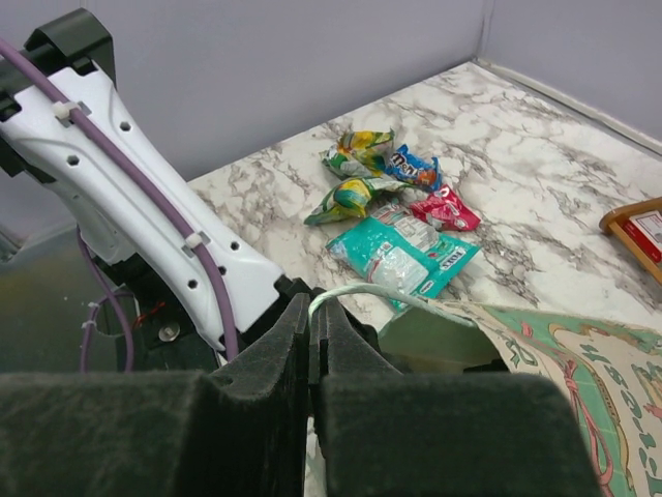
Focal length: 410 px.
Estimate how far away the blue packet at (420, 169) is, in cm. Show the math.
Real size ≈ 9.3 cm
Opposite edges: (391, 157), (441, 179)
Apparent size = √((441 - 391)² + (179 - 157)²) = 55 px
Distance = focal length × real size / apparent size = 410 × 9.3 / 55 = 69.3 cm
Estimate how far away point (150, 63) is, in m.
0.663
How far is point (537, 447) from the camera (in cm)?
3.1
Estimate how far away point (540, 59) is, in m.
0.780
